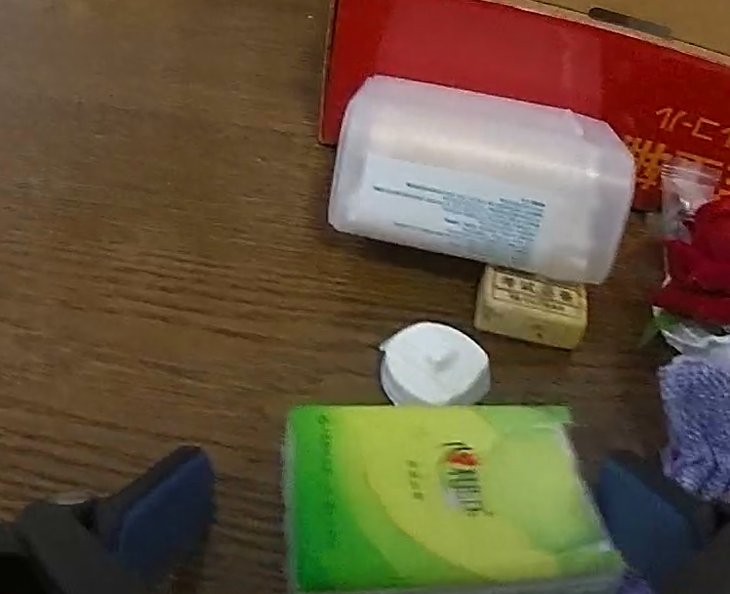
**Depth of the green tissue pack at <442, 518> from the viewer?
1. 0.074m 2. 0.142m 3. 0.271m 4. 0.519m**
2

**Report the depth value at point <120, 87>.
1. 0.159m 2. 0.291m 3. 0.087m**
2

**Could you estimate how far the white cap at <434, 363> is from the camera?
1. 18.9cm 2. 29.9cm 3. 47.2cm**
1

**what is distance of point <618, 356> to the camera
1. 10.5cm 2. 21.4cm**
2

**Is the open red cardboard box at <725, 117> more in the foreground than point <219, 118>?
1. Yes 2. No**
1

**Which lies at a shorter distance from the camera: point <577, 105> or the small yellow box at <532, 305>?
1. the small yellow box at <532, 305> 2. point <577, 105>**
1

